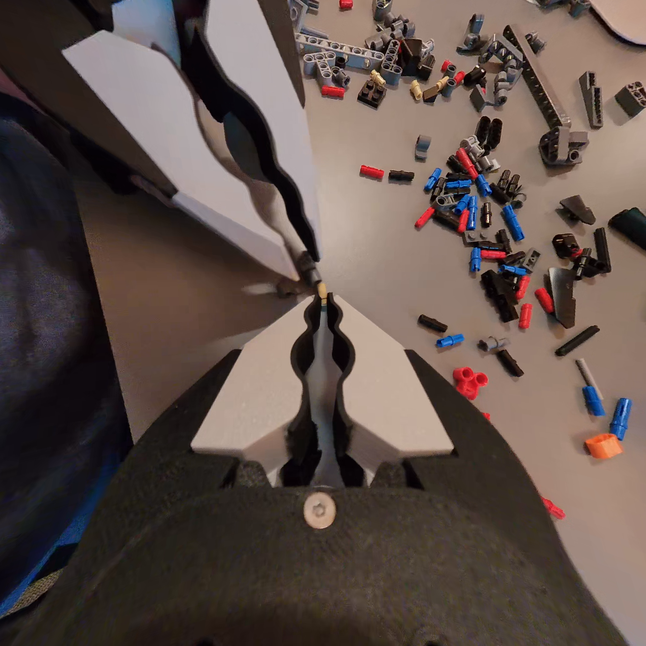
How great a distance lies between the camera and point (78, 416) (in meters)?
0.165

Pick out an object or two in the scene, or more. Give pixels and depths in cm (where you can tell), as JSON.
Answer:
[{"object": "tan pin", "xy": [322, 290]}, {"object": "table", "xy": [349, 216], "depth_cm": 17.1}]

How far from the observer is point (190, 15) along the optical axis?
97 millimetres

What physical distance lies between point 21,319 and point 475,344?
24.1cm

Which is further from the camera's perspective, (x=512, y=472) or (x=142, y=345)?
(x=142, y=345)

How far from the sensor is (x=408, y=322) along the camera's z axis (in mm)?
157

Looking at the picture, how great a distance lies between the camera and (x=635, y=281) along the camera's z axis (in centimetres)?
17.5

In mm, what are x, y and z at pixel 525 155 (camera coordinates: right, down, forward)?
(144, -119, 193)

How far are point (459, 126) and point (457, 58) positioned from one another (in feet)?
0.217

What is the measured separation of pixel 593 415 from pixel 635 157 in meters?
0.197

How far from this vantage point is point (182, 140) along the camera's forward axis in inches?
3.68

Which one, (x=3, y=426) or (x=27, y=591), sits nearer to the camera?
(x=3, y=426)

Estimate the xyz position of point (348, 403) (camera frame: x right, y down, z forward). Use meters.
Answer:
(0.007, 0.022, 0.075)

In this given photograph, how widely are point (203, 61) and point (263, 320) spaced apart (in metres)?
0.107

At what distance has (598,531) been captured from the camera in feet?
0.451

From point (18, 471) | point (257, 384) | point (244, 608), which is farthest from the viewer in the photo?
point (18, 471)

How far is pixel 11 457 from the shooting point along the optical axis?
0.440ft

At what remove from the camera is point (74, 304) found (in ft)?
0.509
